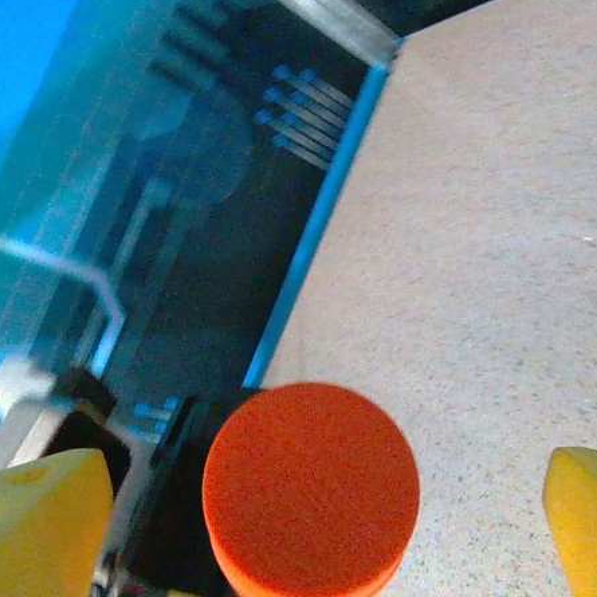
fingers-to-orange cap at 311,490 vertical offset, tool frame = down by 2.3 centimetres
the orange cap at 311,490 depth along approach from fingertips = 1.7 centimetres
